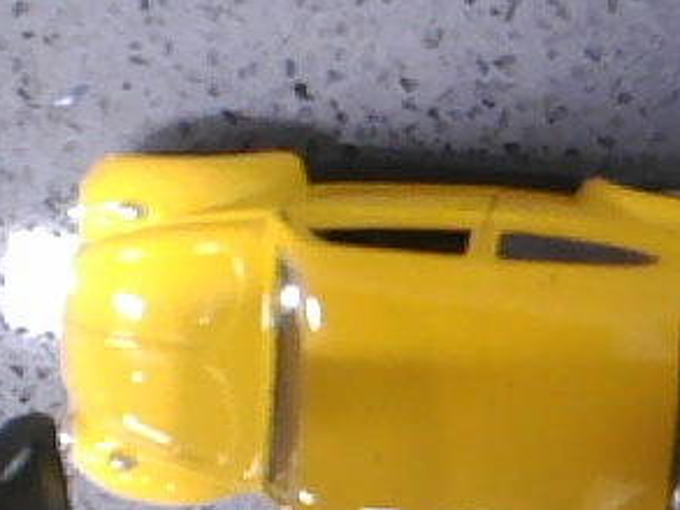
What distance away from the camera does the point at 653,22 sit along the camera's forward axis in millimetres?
154

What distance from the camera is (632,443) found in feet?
0.421

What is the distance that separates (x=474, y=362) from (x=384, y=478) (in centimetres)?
1.7

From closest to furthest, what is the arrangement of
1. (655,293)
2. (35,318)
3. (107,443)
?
1. (655,293)
2. (107,443)
3. (35,318)

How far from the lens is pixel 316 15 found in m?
0.162

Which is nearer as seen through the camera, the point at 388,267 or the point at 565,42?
the point at 388,267

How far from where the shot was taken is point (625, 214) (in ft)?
0.459

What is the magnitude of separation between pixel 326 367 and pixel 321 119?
1.77 inches

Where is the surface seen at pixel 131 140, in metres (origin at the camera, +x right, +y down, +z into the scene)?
(-0.031, -0.017, 0.170)

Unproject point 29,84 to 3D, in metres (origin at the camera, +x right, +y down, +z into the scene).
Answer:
(-0.046, -0.025, 0.171)

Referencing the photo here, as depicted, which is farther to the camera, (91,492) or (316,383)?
(91,492)

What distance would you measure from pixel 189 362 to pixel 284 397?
1.4 centimetres

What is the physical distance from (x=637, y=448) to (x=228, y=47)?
8.0cm

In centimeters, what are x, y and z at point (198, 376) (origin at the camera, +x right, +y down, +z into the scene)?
(-1.7, 1.5, 14.3)

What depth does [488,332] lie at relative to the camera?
5.05 inches

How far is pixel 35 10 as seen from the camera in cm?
16.8

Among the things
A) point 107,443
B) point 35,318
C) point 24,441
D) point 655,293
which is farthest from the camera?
point 35,318

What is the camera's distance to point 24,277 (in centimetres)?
17.6

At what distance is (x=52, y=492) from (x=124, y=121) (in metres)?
0.073

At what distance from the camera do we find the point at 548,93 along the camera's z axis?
0.518 feet

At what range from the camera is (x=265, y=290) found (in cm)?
13.9

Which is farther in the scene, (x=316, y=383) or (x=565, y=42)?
(x=565, y=42)
